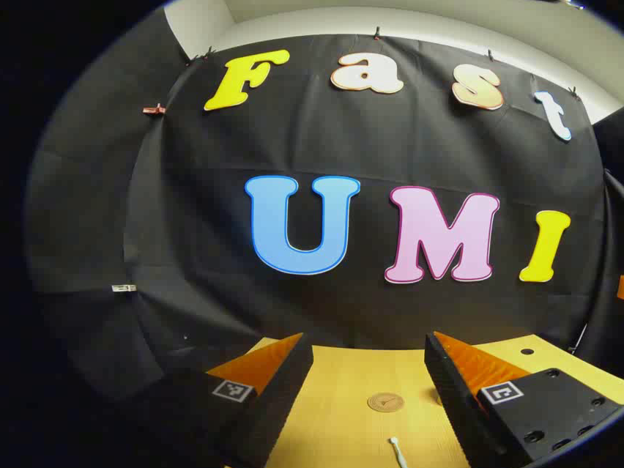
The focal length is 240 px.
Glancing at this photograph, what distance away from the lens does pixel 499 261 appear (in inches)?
22.01

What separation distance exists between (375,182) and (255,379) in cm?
62.2

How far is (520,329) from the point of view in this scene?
1.828ft

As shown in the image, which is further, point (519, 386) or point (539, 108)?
point (539, 108)

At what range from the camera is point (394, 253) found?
63.2 centimetres

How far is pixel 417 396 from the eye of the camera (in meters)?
0.44

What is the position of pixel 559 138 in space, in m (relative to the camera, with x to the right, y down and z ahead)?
(0.897, -0.439, 0.431)

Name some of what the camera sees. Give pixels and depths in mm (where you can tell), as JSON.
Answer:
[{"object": "toothbrush", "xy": [401, 460]}, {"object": "coaster", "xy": [385, 402], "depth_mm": 439}, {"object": "worktop", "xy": [357, 432]}]

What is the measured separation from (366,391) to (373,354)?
0.24 m

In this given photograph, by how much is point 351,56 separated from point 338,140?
40.1 centimetres

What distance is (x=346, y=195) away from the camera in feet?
2.10

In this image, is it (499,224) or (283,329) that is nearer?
(499,224)

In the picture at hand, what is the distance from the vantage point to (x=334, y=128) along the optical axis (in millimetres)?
633

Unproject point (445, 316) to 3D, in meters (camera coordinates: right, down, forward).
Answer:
(0.415, 0.310, 0.624)

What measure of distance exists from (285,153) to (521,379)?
72.2 centimetres

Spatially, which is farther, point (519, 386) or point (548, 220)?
point (548, 220)

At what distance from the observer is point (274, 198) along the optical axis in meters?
0.67

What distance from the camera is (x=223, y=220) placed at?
2.327 ft
